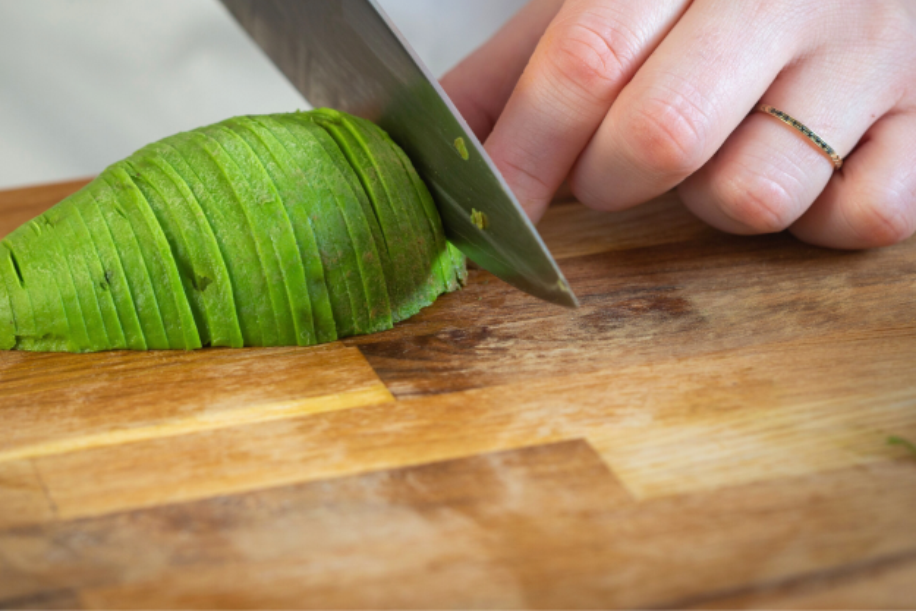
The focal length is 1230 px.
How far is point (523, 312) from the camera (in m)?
0.23
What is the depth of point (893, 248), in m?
0.25
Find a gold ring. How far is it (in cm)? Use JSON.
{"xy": [803, 132], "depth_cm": 23.7}
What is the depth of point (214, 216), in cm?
22.1
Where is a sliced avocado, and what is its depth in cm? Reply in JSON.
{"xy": [222, 246], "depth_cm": 22.0}
